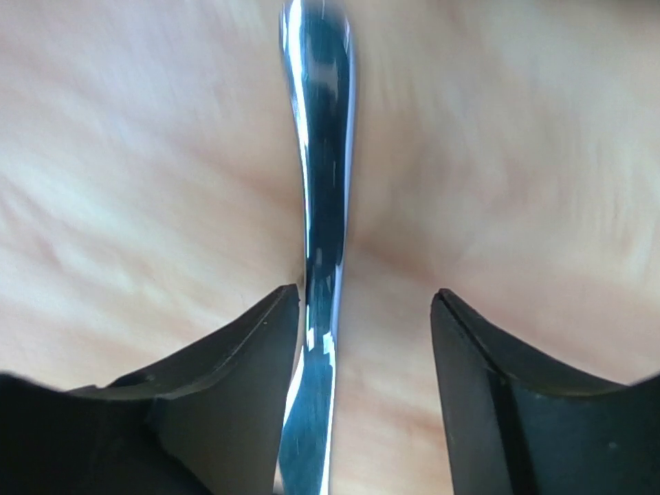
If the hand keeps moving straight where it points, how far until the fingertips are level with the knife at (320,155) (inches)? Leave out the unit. 1.0
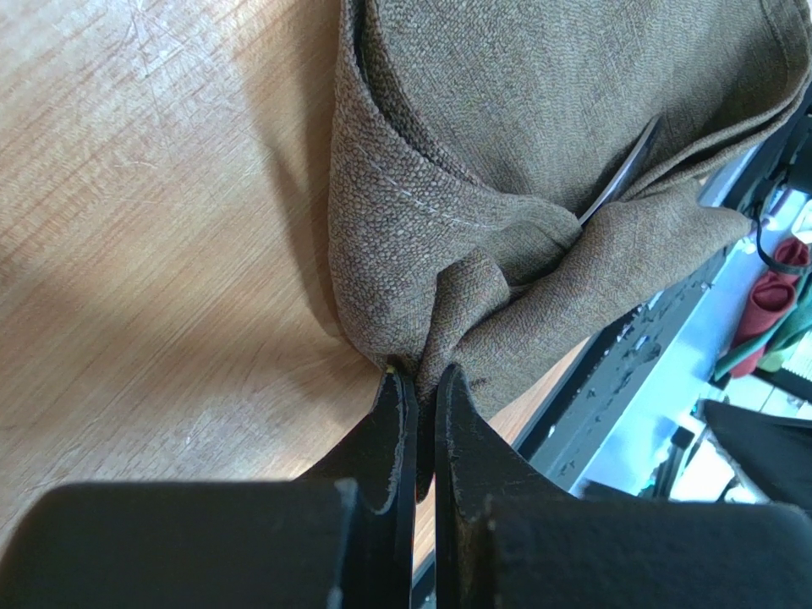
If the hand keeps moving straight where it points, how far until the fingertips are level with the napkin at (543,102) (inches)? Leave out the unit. 2.2
